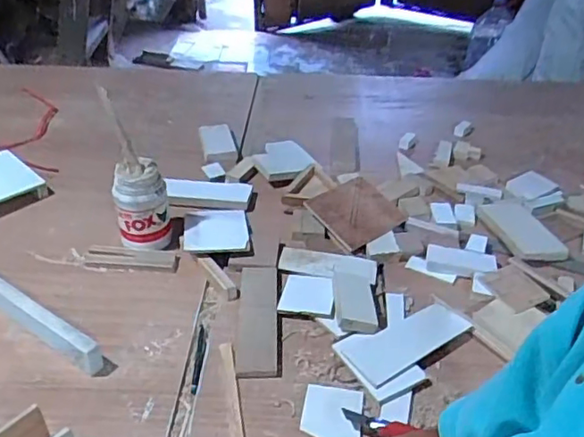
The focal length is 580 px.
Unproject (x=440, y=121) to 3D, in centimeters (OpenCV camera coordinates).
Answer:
(32.1, -20.9, 125.6)

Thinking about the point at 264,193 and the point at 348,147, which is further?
the point at 348,147

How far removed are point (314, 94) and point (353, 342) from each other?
73.3 centimetres

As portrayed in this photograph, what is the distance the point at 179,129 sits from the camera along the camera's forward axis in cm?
130.6

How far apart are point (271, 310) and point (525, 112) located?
81.7cm

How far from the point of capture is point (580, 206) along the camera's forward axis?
1.01 meters

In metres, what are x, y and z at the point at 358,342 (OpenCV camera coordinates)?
(0.086, 0.161, 0.753)

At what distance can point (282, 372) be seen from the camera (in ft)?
2.38

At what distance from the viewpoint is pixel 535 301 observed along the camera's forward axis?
31.49 inches

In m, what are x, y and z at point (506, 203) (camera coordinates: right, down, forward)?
(0.370, -0.025, 1.002)

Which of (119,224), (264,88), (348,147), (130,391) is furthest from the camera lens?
(264,88)

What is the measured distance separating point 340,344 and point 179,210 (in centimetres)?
39.2

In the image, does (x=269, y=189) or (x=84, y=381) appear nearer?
(x=84, y=381)

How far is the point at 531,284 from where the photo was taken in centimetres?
82.9

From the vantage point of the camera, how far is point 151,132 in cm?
128.2

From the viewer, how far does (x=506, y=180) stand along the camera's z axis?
106.7cm

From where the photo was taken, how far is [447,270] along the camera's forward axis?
0.87m

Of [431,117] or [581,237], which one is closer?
[581,237]

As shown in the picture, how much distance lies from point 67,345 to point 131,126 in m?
0.67

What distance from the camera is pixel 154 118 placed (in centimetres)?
131.4

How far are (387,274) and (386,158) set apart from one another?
0.34m

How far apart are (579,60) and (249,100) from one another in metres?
1.69

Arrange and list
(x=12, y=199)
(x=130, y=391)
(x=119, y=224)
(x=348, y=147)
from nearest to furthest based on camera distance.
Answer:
(x=130, y=391) < (x=119, y=224) < (x=12, y=199) < (x=348, y=147)
